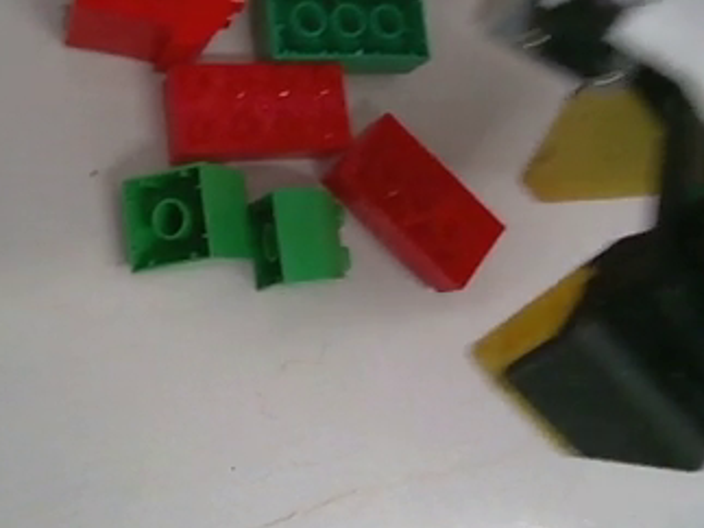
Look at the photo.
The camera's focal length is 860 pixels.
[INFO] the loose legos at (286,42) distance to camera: 12.1 inches.
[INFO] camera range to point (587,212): 14.6 inches.
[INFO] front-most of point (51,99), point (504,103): Point (51,99).
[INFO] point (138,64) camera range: 11.8 inches.
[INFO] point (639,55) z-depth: 7.5 inches.
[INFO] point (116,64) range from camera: 11.7 inches.
